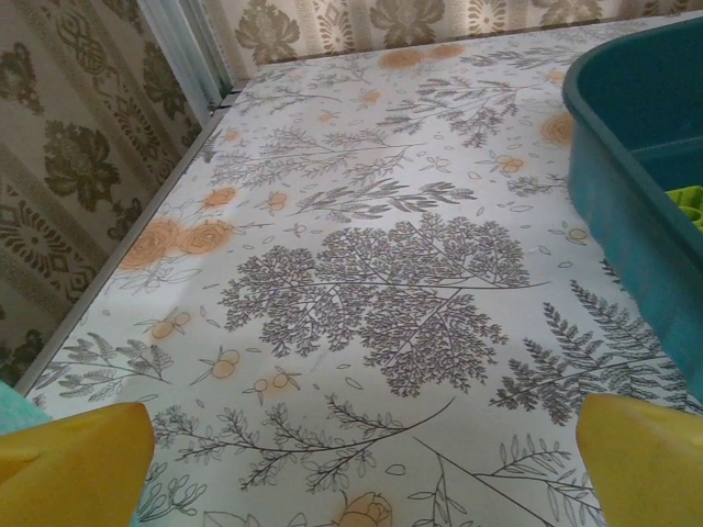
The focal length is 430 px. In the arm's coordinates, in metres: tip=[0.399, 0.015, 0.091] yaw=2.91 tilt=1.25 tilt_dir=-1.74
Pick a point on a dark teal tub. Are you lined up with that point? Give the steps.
Dark teal tub: at (633, 92)
Spot straight below the gripper: (402, 515)
Offset right in the image ≈ 0.130 m
Offset up in the image ≈ 0.157 m
Image right, in the arm's axes = (cos(yaw), sin(yaw)) = (cos(2.91), sin(2.91)) = (-0.973, 0.230)
Image up, in the arm's axes = (-sin(yaw), cos(yaw)) = (-0.230, -0.973)
Move = offset right × image right + offset up × image up = 0.130 × (-0.973, 0.230) + 0.157 × (-0.230, -0.973) = (-0.163, -0.123) m
Goal = tip + move = (0.399, 0.015) + (-0.163, -0.123) = (0.236, -0.108) m
Length of the move = √((-0.163)² + (-0.123)²) = 0.204 m
Lined up (within 0.02 m)? 0.204 ≥ 0.02, so no
